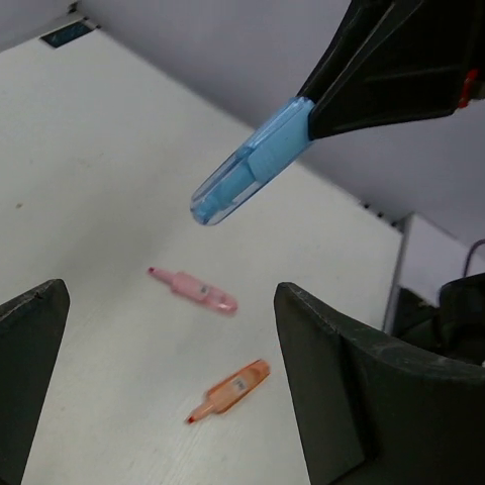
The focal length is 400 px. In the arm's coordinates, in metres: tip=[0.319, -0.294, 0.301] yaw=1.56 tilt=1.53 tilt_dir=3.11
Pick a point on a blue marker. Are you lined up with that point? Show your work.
Blue marker: at (256, 163)
Where the gripper would land if it went straight down: (78, 437)
Gap right in the image ≈ 0.037 m
Gap up in the image ≈ 0.070 m
Image right, in the arm's axes = (cos(yaw), sin(yaw)) = (cos(1.56), sin(1.56)) = (0.011, 1.000)
Image up, in the arm's axes = (-sin(yaw), cos(yaw)) = (-1.000, 0.011)
Move = gap right · image right + gap up · image up = 0.037 · (0.011, 1.000) + 0.070 · (-1.000, 0.011) = (-0.070, 0.038) m
Target = tip + move = (0.319, -0.294) + (-0.070, 0.038) = (0.249, -0.256) m
Length of the move = √((-0.070)² + 0.038²) = 0.080 m
Lined up (within 0.02 m)? 0.080 ≥ 0.02, so no
